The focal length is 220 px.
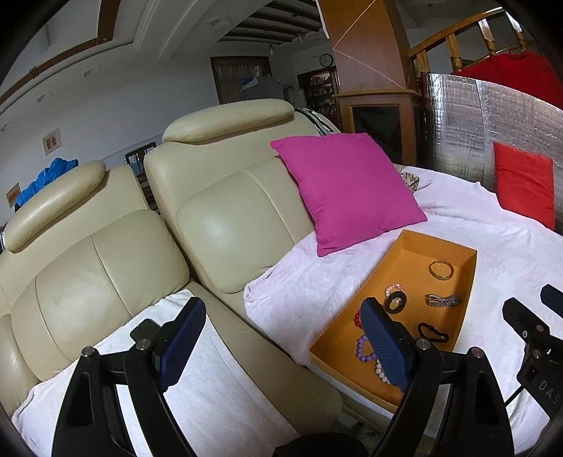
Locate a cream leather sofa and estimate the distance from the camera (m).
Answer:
[218, 225], 0.534 m

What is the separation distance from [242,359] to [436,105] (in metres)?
1.356

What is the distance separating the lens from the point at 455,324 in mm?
276

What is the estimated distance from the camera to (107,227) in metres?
0.491

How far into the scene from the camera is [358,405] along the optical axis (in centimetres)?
31.5

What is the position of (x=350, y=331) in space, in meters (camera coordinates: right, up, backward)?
(0.125, -0.162, -0.352)

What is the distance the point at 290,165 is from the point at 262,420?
0.597m

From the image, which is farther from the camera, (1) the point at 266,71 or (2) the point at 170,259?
(1) the point at 266,71

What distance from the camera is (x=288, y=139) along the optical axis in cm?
60.7

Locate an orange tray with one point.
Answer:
[468,281]

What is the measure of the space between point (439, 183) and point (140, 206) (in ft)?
3.539

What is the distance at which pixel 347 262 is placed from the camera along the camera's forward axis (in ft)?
1.674

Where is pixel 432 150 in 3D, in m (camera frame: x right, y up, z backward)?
(0.850, 0.513, -0.910)

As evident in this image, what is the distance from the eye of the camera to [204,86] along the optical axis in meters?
3.214

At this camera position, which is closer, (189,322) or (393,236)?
(189,322)

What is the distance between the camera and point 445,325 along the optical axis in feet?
0.935

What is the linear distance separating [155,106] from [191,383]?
4.162 meters

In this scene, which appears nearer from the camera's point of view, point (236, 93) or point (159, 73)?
point (159, 73)

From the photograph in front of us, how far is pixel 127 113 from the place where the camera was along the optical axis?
2483 millimetres
